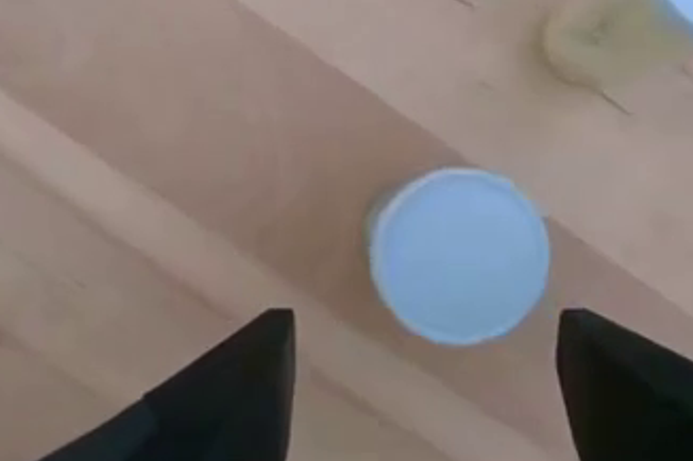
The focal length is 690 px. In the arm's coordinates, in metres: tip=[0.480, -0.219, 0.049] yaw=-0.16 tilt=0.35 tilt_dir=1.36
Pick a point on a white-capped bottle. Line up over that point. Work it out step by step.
White-capped bottle: pixel (458, 255)
Going straight down, the gripper lands at: (442, 337)
Offset right in the image: about 0.002 m
Offset up in the image: about 0.013 m
Image right, in the arm's axes = (cos(yaw), sin(yaw)) = (cos(-0.16), sin(-0.16)) = (0.987, -0.159)
Image up, in the arm's axes = (-sin(yaw), cos(yaw)) = (0.159, 0.987)
Move = offset right * image right + offset up * image up = 0.002 * (0.987, -0.159) + 0.013 * (0.159, 0.987) = (0.004, 0.013) m
Goal = tip + move = (0.480, -0.219) + (0.004, 0.013) = (0.484, -0.206) m
Distance to move = sqrt(0.004^2 + 0.013^2) = 0.014 m
Lined up already (within 0.02 m)? 0.014 < 0.02, so yes
